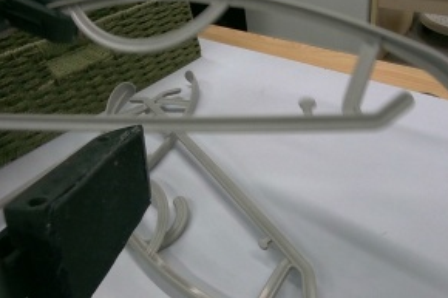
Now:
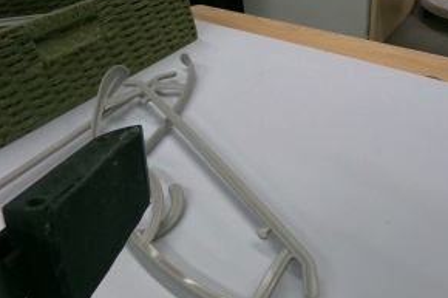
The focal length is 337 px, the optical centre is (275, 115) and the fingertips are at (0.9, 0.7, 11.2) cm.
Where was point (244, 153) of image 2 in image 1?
[246, 167]
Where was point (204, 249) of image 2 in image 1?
[208, 259]
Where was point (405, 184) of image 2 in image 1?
[403, 194]
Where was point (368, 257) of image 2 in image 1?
[365, 265]
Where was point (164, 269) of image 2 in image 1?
[170, 278]
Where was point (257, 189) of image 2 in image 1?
[258, 201]
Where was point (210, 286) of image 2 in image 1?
[214, 295]
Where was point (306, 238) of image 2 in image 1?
[305, 248]
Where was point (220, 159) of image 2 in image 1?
[222, 173]
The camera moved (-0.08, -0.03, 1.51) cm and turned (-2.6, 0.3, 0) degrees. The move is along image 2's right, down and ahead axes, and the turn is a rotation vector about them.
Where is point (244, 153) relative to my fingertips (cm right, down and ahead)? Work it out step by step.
In image 1: (246, 167)
Lens distortion: small
Without the rotation = (246, 167) rotated by (2.6, -0.3, 0) degrees = (244, 151)
Disparity in y = 151 − 153 = -2 px, too small to triangulate
Depth by eye ≈ 34.6 cm
Right of the camera = (x − centre x) × depth ÷ focal length = (244 − 275) × 34.6 ÷ 337 = -3.2 cm
Down from the camera = (y − centre y) × depth ÷ focal length = (153 − 115) × 34.6 ÷ 337 = 3.9 cm
Offset = (right, down, depth) − fingertips = (-3.2, 3.9, 34.6) − (0.9, 0.7, 11.2) = (-4.1, 3.2, 23.4) cm
Is that point where the fingertips would close? no
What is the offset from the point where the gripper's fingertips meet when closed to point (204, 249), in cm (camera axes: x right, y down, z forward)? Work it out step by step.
In image 1: (208, 259)
Lens distortion: small
Without the rotation = (208, 259) rotated by (2.6, -0.3, 0) degrees = (207, 241)
Disparity in y = 241 − 249 = -8 px, too small to triangulate
Depth by eye ≈ 26.7 cm
Right of the camera = (x − centre x) × depth ÷ focal length = (204 − 275) × 26.7 ÷ 337 = -5.6 cm
Down from the camera = (y − centre y) × depth ÷ focal length = (249 − 115) × 26.7 ÷ 337 = 10.6 cm
Offset = (right, down, depth) − fingertips = (-5.6, 10.6, 26.7) − (0.9, 0.7, 11.2) = (-6.5, 9.9, 15.5) cm
Is that point where the fingertips would close? no
